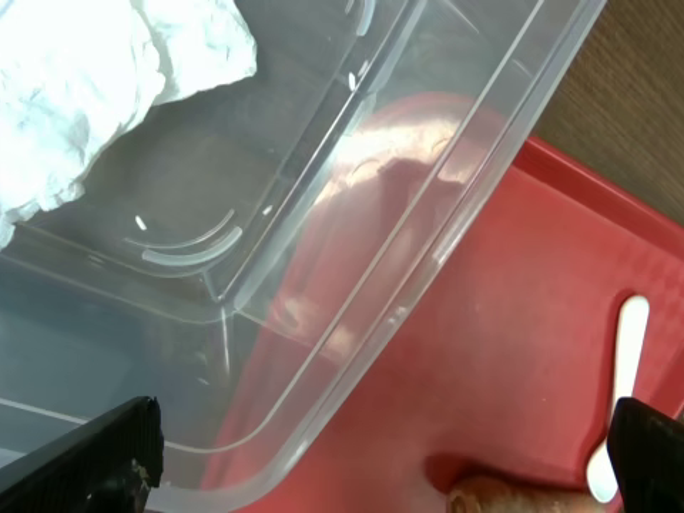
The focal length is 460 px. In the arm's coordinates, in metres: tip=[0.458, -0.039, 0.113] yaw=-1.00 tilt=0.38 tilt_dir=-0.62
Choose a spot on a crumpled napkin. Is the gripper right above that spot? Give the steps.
Crumpled napkin: at (59, 100)
Spot straight below the gripper: (359, 377)
Error right in the picture ~ -0.067 m
Error up in the picture ~ 0.063 m
Picture right, in the arm's axes = (cos(yaw), sin(yaw)) = (cos(-1.00), sin(-1.00)) = (0.540, -0.841)
Picture up, in the arm's axes = (-sin(yaw), cos(yaw)) = (0.841, 0.540)
Move = error right * picture right + error up * picture up = -0.067 * (0.540, -0.841) + 0.063 * (0.841, 0.540) = (0.017, 0.090) m
Goal = tip + move = (0.458, -0.039) + (0.017, 0.090) = (0.475, 0.051) m
Distance to move = sqrt(0.017**2 + 0.090**2) = 0.092 m
Lined up (within 0.02 m)? 0.092 >= 0.02, so no
